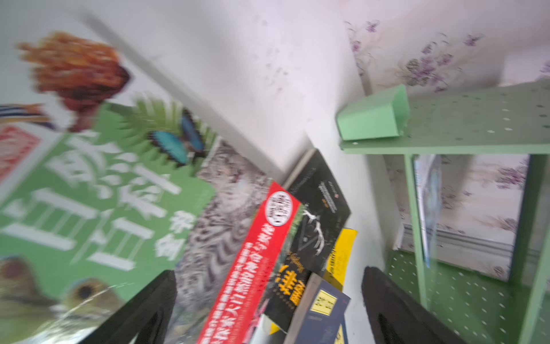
(1) How far am I from the book near (318, 318), measured at the fingertips?
Solution: 10.8 inches.
(2) Guess how far the yellow label near (325, 300) is from the lens.
Solution: 12.0 inches.
(3) Looking at the gripper, is the yellow label near (325, 300) off to its left or its right?
Solution: Right.
(4) wrist camera vertical offset from the gripper axis to the yellow label near (325, 300)
Solution: Down: 8.7 inches.
